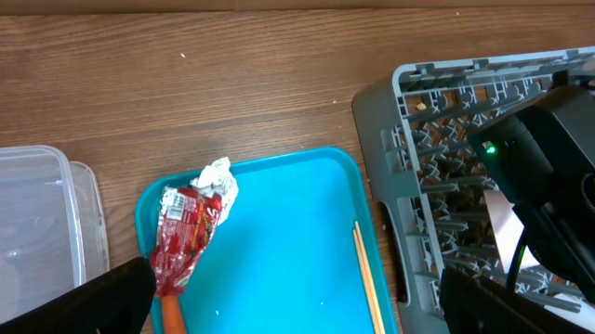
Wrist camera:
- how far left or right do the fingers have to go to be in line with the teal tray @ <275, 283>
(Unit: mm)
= 31 to the left
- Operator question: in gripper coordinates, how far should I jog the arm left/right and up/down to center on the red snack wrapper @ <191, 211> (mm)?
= 128 to the left, 133 down
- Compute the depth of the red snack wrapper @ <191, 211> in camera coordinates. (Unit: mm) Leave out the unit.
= 359
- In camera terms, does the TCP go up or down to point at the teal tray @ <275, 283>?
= down
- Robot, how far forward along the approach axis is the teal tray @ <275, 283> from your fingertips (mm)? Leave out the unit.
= 225
